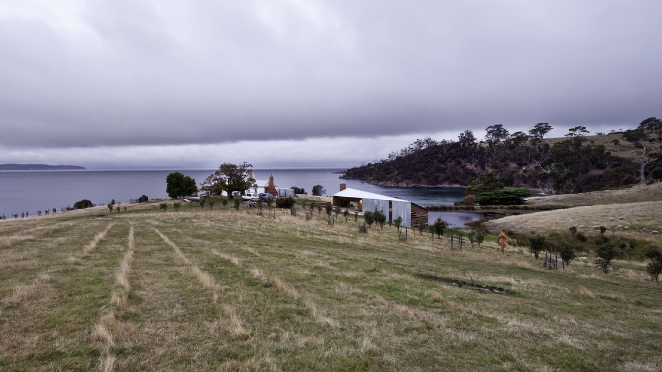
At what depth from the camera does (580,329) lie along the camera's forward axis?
828 cm

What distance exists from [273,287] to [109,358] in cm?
542

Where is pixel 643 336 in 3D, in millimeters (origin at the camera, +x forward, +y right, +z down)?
(8109, 8008, 3854)

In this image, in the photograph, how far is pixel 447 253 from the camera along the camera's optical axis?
24688mm

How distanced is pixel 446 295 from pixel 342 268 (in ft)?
15.9

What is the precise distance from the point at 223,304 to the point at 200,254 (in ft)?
24.6

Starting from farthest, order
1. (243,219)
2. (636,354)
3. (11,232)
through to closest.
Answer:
(243,219), (11,232), (636,354)

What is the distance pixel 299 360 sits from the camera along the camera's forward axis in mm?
5734

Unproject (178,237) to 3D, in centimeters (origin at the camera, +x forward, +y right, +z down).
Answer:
(2095, -1008, 339)

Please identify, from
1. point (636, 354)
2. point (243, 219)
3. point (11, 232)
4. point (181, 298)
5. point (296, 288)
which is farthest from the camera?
point (243, 219)

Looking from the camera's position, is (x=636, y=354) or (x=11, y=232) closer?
(x=636, y=354)

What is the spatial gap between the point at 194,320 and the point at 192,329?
57cm

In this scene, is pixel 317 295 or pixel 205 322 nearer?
pixel 205 322

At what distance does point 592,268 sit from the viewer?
2441cm

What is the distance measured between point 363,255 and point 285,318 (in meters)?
12.0

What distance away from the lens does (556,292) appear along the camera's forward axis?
42.2 ft

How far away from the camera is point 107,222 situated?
28.5m

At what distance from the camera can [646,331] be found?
28.1 ft

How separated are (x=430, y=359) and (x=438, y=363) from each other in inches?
6.7

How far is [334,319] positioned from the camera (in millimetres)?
7922

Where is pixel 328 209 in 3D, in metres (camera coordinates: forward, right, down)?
(40.19, -0.36, 2.94)

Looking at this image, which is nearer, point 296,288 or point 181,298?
point 181,298

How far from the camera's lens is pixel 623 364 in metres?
6.32
